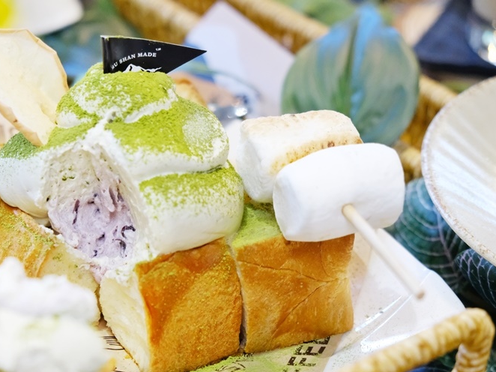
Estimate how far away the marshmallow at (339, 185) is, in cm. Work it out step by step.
Opposite edges: (272, 204), (404, 175)
Physical size ~ 4.3 cm
Size in pixels = sqrt((404 - 272)**2 + (204 - 175)**2) = 135 px
Focal length ~ 1270 px
Depth = focal length * physical size / size in pixels = 1270 * 4.3 / 135 = 40.5 cm
